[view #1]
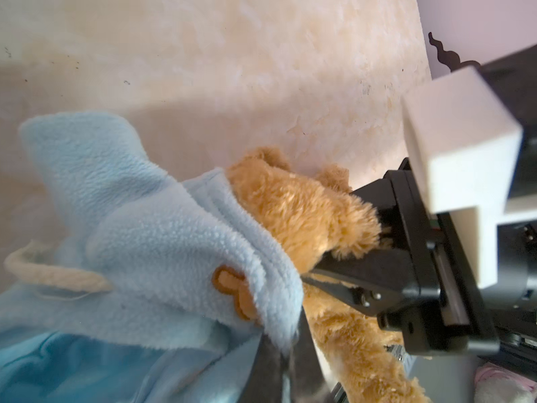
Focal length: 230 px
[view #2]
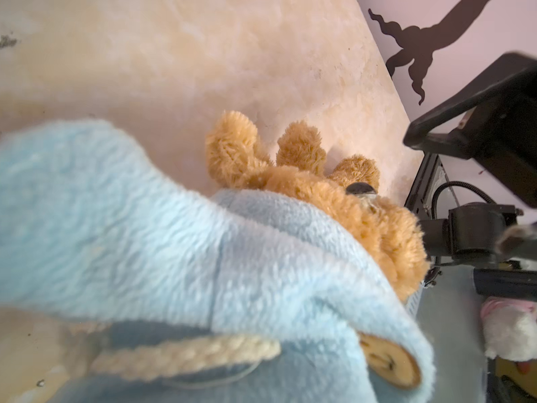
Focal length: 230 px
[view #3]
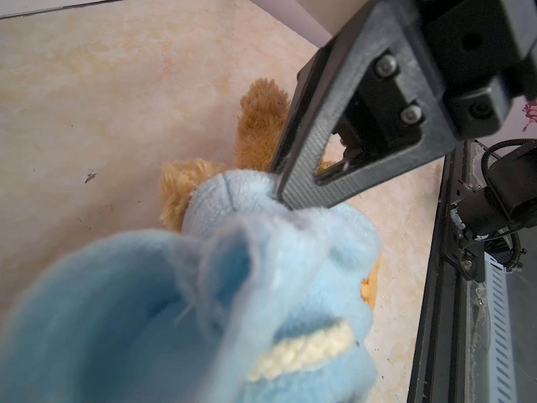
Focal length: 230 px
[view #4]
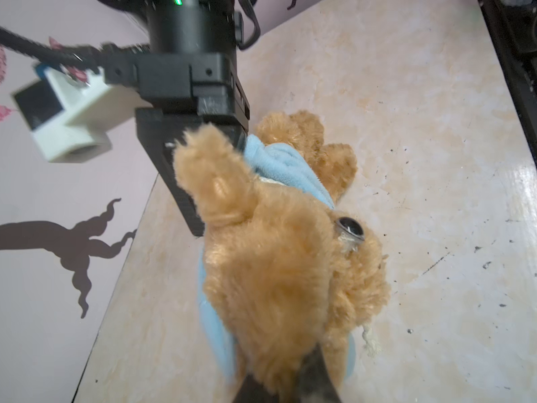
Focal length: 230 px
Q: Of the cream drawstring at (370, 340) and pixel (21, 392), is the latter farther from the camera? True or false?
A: true
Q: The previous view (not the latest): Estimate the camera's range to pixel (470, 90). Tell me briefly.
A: I'd say 8.0 cm.
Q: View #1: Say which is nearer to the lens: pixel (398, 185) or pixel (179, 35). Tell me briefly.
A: Pixel (398, 185), it seems.
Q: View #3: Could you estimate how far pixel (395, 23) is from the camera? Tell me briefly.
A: The camera is 7.6 cm from pixel (395, 23).
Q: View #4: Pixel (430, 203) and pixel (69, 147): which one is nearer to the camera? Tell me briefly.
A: I'd say pixel (69, 147).
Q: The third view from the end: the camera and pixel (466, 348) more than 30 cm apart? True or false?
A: true
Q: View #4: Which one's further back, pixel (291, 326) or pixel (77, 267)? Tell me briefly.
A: Probably pixel (77, 267).
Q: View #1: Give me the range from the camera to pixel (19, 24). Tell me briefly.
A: 13.1 cm from the camera.
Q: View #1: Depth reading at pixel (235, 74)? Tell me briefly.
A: The camera is 20.3 cm from pixel (235, 74).
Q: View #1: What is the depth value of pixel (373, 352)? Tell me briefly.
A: About 15.4 cm from the camera.
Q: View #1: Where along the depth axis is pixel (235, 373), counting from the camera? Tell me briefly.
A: The camera is 9.5 cm from pixel (235, 373).
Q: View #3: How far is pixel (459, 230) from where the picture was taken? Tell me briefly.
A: Estimated at 36.0 cm.
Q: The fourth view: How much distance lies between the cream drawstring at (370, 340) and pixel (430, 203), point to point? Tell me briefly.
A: My estimate is 14.8 cm.
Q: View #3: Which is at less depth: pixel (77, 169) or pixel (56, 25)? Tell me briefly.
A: pixel (77, 169)
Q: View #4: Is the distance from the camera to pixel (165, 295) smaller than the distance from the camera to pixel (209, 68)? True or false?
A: false
